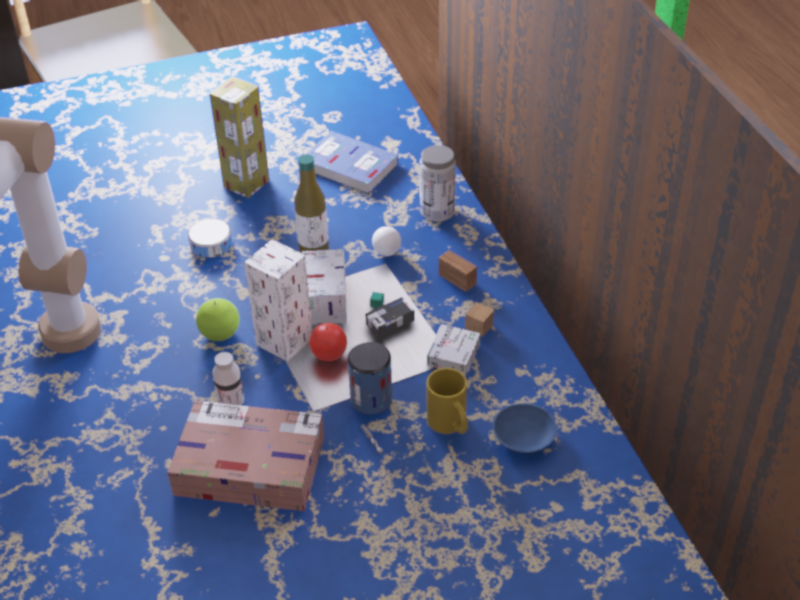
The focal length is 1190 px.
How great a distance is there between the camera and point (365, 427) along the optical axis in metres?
2.013

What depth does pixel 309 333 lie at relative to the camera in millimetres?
2163

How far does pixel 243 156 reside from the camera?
7.931 feet

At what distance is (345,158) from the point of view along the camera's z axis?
2539 millimetres

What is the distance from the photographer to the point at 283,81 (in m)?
2.811

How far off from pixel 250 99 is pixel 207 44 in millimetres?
2145

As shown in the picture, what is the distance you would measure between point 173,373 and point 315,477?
0.357 meters

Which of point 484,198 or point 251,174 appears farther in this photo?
point 484,198

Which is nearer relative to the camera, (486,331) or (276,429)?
(276,429)

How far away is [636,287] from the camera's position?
2.301 metres

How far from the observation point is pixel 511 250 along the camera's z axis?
2.965 metres

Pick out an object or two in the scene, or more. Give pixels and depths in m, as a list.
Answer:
- block (457, 270): 2.249 m
- can (370, 378): 1.975 m

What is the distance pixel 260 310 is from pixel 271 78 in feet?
2.992

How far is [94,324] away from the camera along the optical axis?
85.52 inches

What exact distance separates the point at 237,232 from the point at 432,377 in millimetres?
625

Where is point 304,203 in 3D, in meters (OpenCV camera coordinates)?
(-0.179, -0.181, 2.237)

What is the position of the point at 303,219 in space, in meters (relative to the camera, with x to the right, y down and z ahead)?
(-0.183, -0.153, 2.261)
